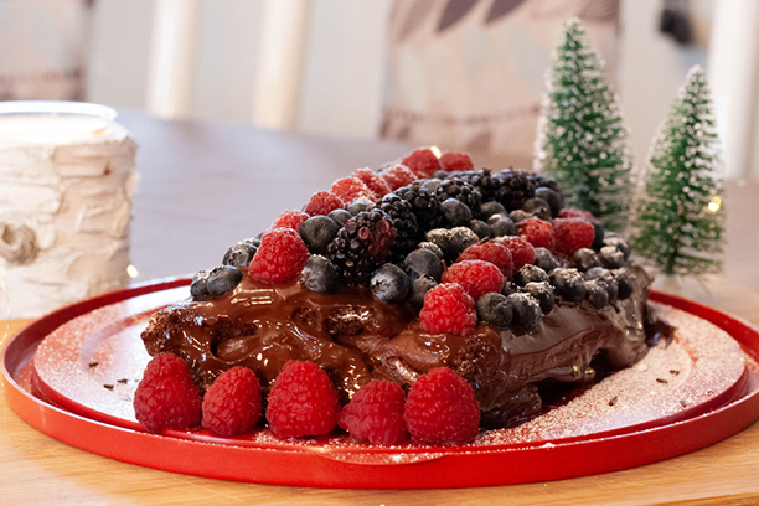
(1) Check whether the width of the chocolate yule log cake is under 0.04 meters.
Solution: Nope.
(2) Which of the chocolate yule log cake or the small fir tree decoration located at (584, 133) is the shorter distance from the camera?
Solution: The chocolate yule log cake.
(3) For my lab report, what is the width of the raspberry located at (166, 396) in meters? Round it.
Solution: Approx. 0.02 meters.
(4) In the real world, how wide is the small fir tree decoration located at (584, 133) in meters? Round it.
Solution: Approx. 0.04 meters.
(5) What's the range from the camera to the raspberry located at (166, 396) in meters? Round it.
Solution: Approx. 0.40 meters.
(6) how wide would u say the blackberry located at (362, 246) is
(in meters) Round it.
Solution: Approx. 0.02 meters.
